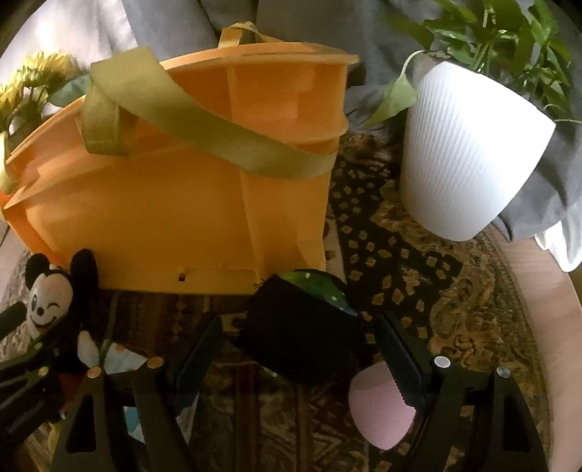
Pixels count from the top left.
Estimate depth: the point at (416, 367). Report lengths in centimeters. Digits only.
6.4

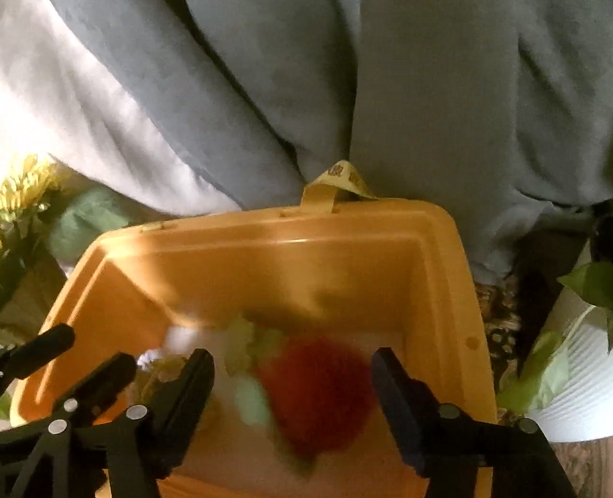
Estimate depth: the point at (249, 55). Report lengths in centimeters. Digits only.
15.3

